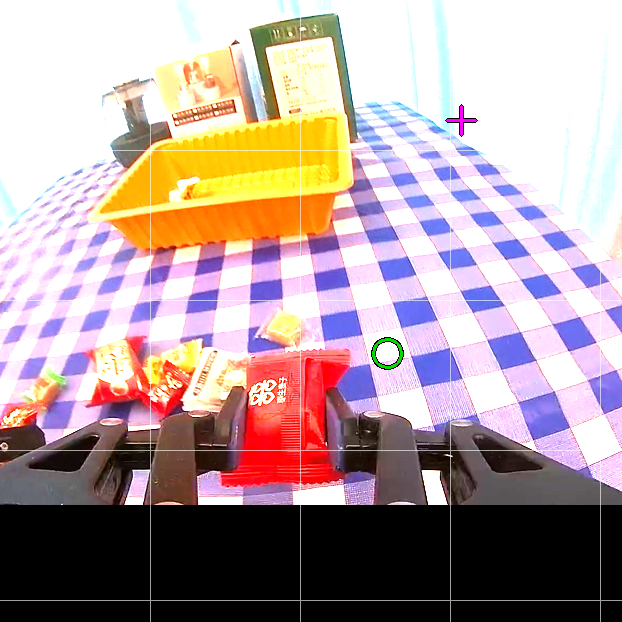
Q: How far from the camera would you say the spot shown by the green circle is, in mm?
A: 261 millimetres
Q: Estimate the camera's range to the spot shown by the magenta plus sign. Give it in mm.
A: 862 millimetres
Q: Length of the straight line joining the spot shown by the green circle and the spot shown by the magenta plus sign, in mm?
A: 775 millimetres
